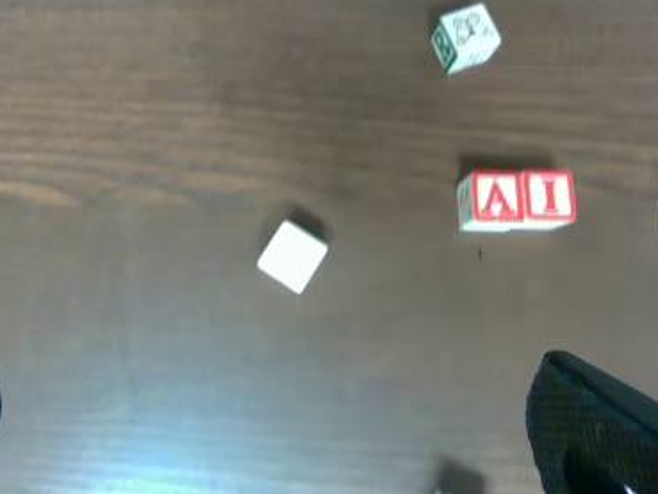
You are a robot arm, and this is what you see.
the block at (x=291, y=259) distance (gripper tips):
241 millimeters.
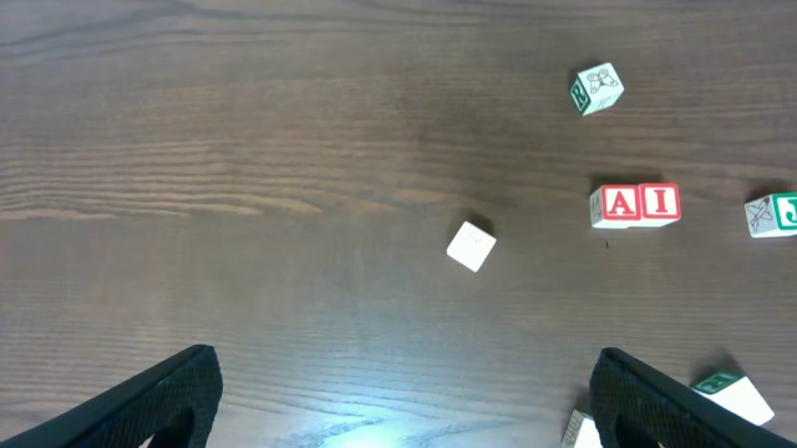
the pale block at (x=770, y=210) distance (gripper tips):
368 millimeters.
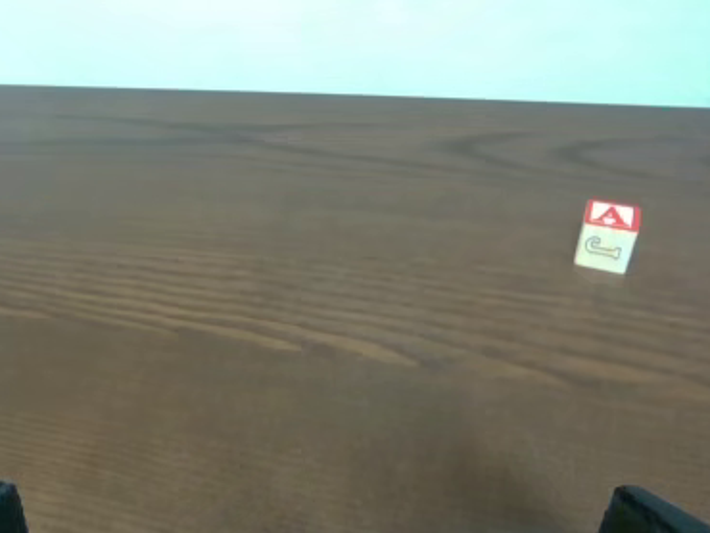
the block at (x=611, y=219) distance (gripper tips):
331 millimeters.
